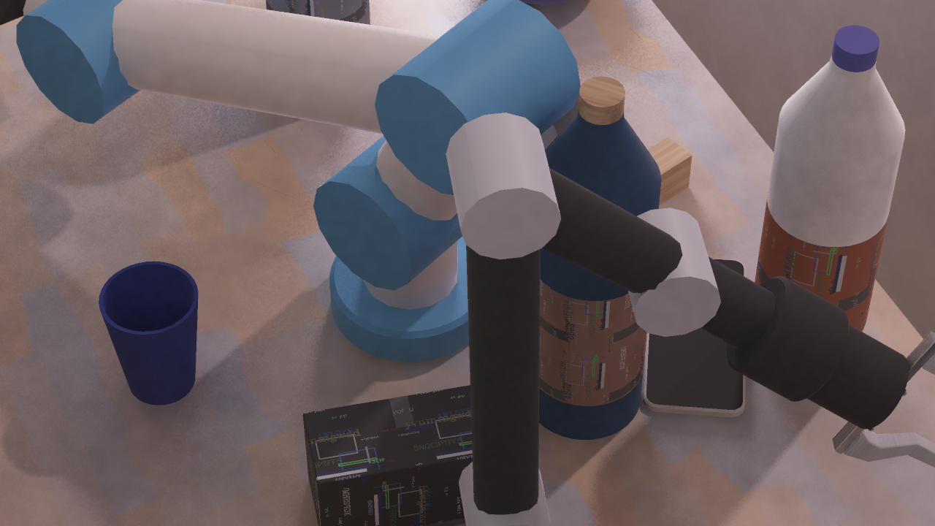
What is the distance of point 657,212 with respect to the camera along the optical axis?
4.384ft

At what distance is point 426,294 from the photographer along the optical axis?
5.260 feet

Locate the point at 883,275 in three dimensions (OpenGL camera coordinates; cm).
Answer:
(44.1, -1.3, -221.7)

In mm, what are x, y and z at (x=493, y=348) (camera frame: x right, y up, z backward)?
(15, -51, -1245)

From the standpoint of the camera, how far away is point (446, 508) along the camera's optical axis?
1497 millimetres

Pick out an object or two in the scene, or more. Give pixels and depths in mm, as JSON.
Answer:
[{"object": "cup", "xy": [152, 307], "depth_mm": 1590}]

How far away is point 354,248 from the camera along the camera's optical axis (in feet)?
5.135

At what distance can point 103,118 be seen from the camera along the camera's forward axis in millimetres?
1810

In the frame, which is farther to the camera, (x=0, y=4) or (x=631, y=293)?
(x=0, y=4)

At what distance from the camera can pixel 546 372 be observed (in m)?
1.530

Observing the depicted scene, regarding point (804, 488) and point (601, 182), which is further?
point (804, 488)

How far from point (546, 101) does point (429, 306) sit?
9.93 inches

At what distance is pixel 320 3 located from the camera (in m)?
1.732

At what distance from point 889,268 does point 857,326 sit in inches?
25.44

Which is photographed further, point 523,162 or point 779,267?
point 779,267

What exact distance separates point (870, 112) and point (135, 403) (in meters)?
0.592

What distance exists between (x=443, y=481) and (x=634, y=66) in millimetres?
531

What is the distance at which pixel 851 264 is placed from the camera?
150.8 cm
